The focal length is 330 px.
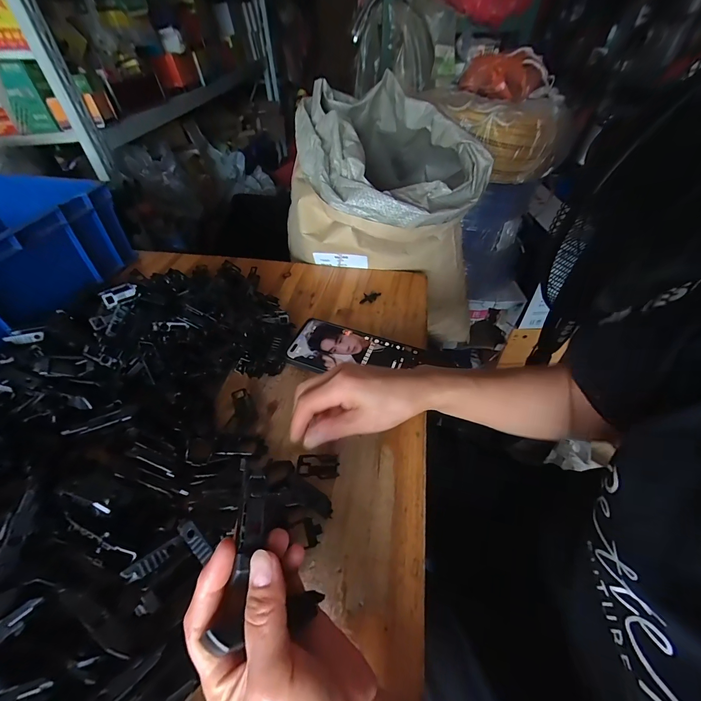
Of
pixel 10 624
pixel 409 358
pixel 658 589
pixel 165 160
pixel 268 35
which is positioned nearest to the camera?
pixel 658 589

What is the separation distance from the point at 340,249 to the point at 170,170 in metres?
0.89

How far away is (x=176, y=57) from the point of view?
3.562ft

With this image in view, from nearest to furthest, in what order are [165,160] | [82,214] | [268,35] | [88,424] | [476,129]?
[88,424]
[82,214]
[476,129]
[165,160]
[268,35]

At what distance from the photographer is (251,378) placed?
0.40 meters

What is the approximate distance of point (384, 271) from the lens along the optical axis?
563 millimetres

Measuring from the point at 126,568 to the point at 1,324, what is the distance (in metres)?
0.35

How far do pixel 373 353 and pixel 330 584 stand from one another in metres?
0.24

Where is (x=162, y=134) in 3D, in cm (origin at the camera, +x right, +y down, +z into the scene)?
(-62.1, -71.4, 109.3)

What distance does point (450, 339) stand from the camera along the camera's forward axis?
740 mm

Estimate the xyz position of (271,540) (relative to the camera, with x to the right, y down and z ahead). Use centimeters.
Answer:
(-4.7, 11.3, 19.6)

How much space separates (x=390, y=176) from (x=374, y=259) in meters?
0.35

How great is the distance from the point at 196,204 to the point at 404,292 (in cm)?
96.7

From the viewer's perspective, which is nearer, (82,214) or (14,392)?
(14,392)

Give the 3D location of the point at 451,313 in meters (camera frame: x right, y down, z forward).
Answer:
(0.216, -0.080, 0.708)

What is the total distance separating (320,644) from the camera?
18.6 cm

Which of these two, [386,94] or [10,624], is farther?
[386,94]

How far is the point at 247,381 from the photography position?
39.2 centimetres

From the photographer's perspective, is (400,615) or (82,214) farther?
(82,214)

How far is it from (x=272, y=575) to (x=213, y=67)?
1788mm

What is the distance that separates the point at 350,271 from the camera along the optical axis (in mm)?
563

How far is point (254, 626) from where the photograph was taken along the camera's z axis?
165mm

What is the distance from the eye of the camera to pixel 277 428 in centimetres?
34.8
